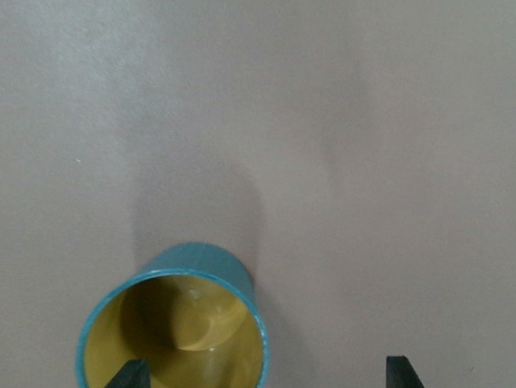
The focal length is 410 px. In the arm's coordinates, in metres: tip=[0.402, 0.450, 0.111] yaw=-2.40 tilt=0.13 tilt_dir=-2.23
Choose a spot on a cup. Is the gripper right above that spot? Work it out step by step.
Cup: at (184, 315)
Where the gripper would land: (266, 348)
Offset right in the picture ~ -0.048 m
Offset up in the picture ~ -0.012 m, ignoring height (the point only appears above the landing spot because of the viewpoint)
Picture right, in the arm's axes = (cos(yaw), sin(yaw)) = (cos(-2.40), sin(-2.40)) = (-0.737, -0.675)
Picture up, in the arm's axes = (-sin(yaw), cos(yaw)) = (0.675, -0.737)
Move = offset right * picture right + offset up * picture up = -0.048 * (-0.737, -0.675) + (-0.012) * (0.675, -0.737) = (0.027, 0.041) m
Goal = tip + move = (0.402, 0.450) + (0.027, 0.041) = (0.429, 0.491) m
Length of the move = sqrt(0.027**2 + 0.041**2) = 0.049 m
Lined up (within 0.02 m)? 0.049 >= 0.02, so no
